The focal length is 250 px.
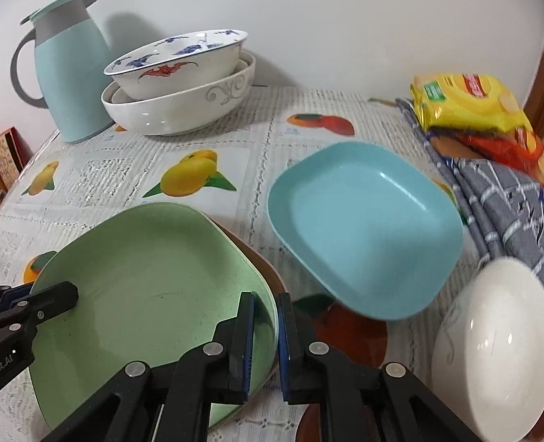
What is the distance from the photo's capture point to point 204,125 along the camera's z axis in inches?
10.08

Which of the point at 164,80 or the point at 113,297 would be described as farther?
the point at 164,80

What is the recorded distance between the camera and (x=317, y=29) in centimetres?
29.4

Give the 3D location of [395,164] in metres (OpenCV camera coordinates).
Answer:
(0.112, -0.052, 0.204)

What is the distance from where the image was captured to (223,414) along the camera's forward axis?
0.304 ft

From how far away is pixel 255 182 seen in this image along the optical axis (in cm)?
21.8

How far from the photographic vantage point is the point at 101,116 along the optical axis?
286 mm

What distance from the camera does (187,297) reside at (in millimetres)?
139

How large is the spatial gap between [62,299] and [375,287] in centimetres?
20.9

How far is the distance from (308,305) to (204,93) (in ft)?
0.67

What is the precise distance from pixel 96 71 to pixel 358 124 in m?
0.37

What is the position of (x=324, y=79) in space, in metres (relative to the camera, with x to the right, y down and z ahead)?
(0.087, -0.233, 0.357)

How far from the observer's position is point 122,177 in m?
0.23

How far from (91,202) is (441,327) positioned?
1.032 feet

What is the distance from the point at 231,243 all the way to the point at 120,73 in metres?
0.21

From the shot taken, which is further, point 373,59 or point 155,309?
point 373,59

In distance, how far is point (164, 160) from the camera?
9.48 inches

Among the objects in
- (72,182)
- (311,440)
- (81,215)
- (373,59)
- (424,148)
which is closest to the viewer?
(311,440)

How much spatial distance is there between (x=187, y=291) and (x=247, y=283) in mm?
42

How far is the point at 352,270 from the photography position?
164 millimetres

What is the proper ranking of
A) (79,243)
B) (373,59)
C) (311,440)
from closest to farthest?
1. (311,440)
2. (79,243)
3. (373,59)

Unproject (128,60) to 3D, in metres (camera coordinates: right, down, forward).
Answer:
(-0.193, -0.225, 0.250)

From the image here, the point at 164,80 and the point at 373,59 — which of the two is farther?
the point at 373,59
